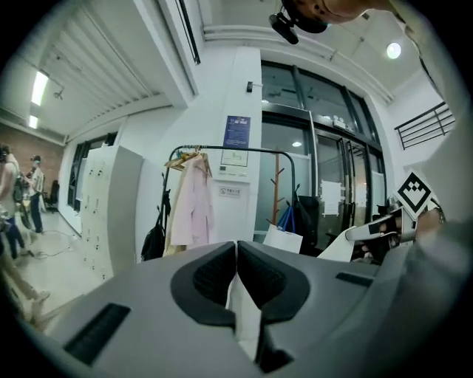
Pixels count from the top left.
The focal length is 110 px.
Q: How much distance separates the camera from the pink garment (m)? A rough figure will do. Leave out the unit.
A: 0.65
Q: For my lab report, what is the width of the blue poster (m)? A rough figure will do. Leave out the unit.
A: 0.29
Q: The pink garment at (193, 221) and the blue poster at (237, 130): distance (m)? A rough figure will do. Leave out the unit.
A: 1.15
